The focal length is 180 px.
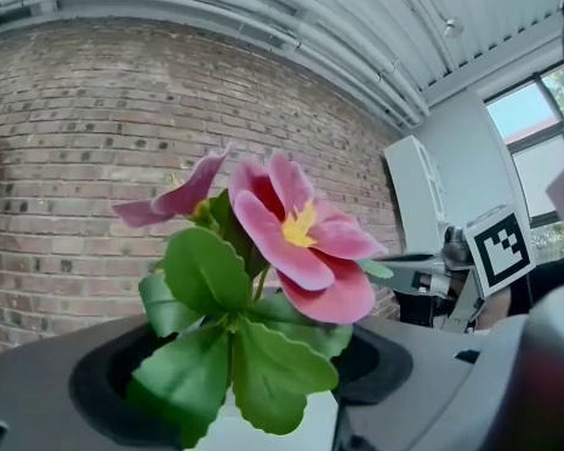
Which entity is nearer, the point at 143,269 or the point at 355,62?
the point at 143,269

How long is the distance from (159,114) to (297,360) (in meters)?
0.82

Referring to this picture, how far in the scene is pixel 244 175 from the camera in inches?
3.88

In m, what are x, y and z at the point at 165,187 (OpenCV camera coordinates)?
(-0.377, -0.125, 0.515)

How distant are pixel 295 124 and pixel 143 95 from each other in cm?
76.3

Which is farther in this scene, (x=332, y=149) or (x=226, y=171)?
(x=332, y=149)

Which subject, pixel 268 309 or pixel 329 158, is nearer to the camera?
pixel 268 309

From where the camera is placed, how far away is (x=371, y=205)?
1214mm

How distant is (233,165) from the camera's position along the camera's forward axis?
26.54 inches

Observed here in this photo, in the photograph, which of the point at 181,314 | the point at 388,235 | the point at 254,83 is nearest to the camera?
the point at 181,314

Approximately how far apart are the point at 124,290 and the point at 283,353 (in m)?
0.57

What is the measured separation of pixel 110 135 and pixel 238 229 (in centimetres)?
71.5

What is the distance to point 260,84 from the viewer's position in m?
0.88

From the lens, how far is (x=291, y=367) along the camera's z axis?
0.07 meters

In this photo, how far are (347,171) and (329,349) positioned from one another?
3.925 feet

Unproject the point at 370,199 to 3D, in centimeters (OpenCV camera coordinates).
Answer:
(61.5, -17.6, 122.7)

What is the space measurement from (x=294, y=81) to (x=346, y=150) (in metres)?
0.60

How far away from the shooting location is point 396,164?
4.520 feet

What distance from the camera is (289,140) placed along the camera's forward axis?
887 millimetres

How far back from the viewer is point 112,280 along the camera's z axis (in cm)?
37.7

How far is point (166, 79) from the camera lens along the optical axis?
0.57m

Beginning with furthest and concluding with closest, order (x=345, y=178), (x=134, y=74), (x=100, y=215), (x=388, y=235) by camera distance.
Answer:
(x=388, y=235), (x=345, y=178), (x=134, y=74), (x=100, y=215)

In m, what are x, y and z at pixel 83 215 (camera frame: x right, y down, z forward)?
(-0.576, -0.026, 0.351)
